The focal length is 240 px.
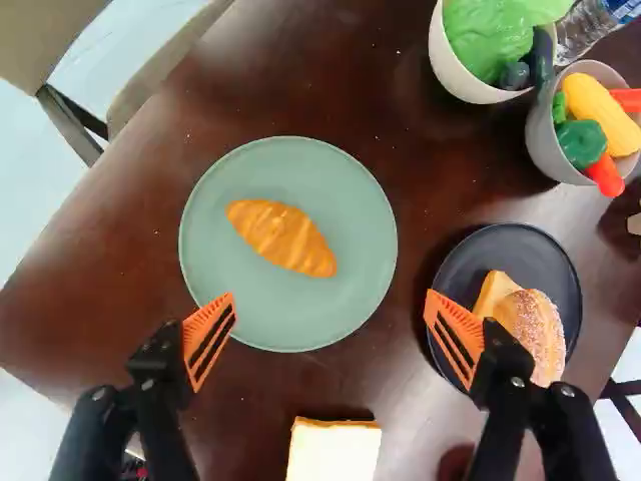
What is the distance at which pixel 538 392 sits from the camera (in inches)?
4.08

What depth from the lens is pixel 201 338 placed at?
0.434 ft

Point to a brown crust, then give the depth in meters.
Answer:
(333,456), 0.293 meters

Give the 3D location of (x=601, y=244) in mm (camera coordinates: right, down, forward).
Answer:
(442, -10, 377)

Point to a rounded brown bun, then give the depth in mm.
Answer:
(537,331), 272 mm

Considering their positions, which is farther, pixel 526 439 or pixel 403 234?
pixel 526 439

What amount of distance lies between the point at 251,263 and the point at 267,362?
0.127 metres

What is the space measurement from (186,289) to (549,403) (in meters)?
0.326

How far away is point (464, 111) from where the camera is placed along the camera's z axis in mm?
338

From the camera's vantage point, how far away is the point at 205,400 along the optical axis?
0.951 feet

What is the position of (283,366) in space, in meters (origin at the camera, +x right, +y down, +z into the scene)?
(-0.060, 0.148, 0.304)

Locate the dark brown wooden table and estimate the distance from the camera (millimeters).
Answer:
[119, 230], 274 millimeters

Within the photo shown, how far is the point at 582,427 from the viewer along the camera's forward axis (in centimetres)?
8.5

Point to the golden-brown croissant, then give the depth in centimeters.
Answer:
(282,238), 25.7 centimeters

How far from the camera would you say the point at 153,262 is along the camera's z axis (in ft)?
0.920

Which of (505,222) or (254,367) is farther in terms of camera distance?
(505,222)

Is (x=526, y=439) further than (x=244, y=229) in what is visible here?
Yes

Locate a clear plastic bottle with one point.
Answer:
(585, 28)

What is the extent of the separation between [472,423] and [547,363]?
5.83 inches

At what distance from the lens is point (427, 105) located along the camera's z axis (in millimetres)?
330

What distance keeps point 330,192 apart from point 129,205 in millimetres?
237

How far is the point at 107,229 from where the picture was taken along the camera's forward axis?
0.894ft
